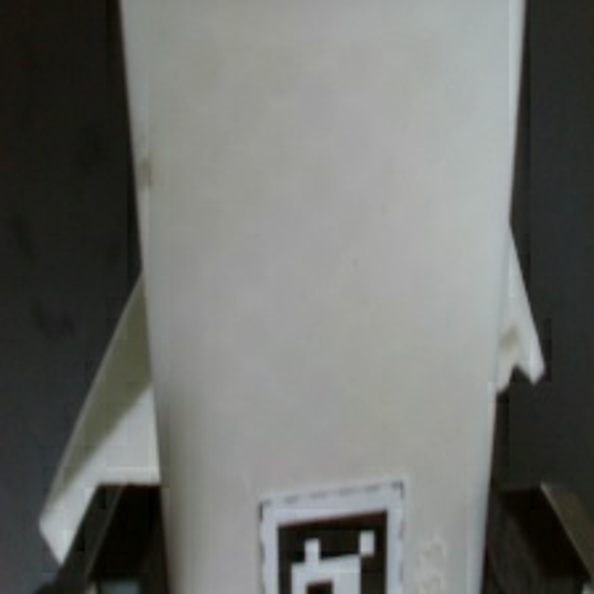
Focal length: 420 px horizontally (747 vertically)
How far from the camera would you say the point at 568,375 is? Approx. 27.6 cm.
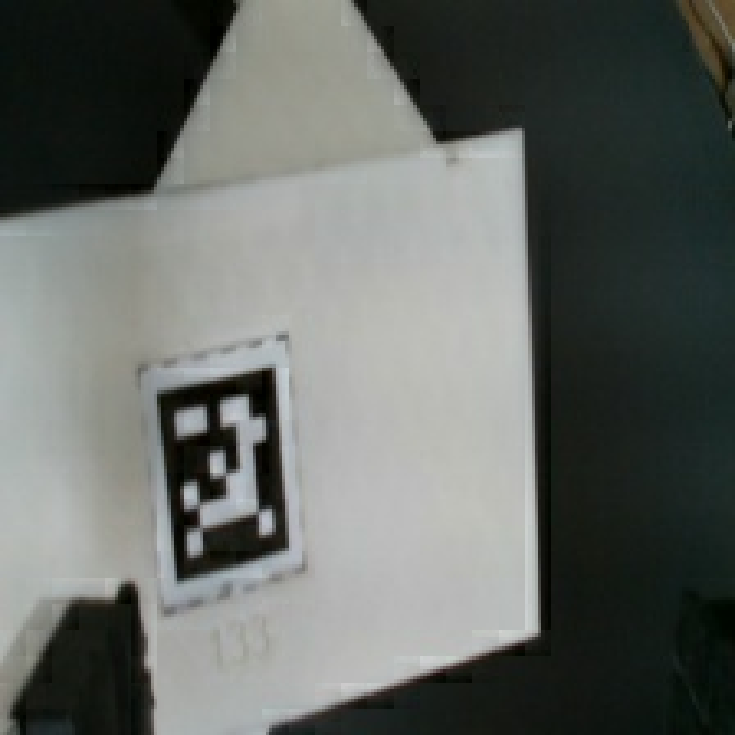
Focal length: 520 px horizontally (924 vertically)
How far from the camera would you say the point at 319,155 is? Approx. 11.9 cm.
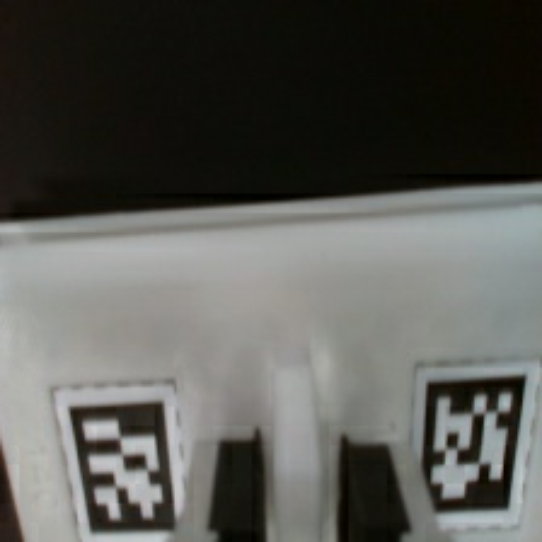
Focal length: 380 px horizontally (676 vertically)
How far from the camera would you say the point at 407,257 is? Approx. 6.6 cm.
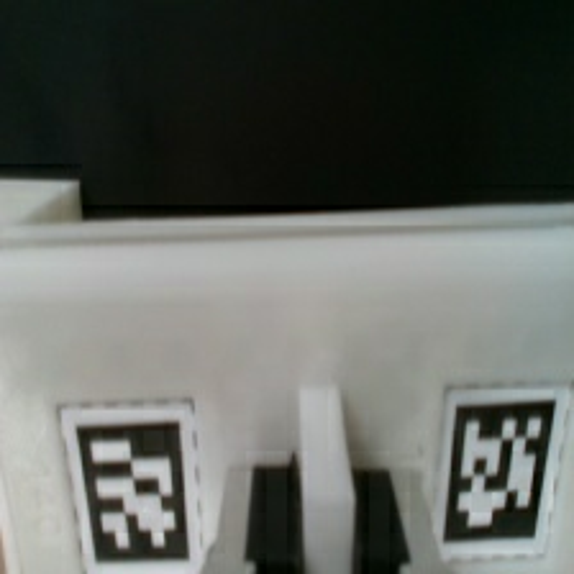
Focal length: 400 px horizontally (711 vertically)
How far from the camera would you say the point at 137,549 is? Approx. 11.4 cm.
